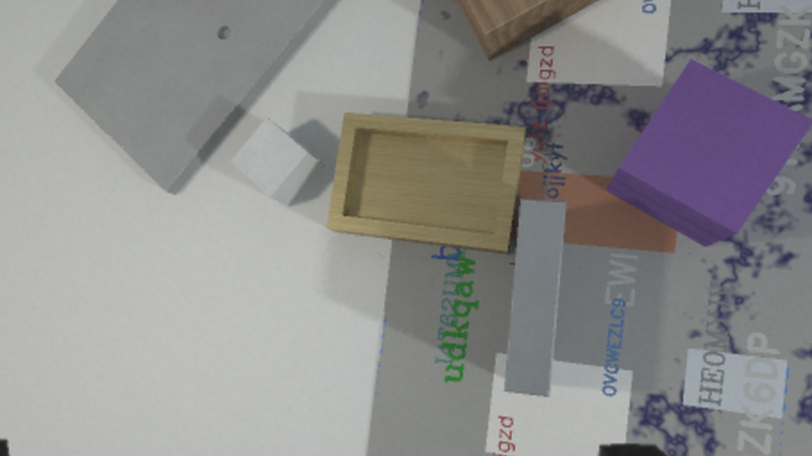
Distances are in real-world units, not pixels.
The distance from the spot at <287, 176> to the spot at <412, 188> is 2.6in.
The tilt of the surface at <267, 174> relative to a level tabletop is 0°.
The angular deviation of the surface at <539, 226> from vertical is 90°.
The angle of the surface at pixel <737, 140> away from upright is 90°.
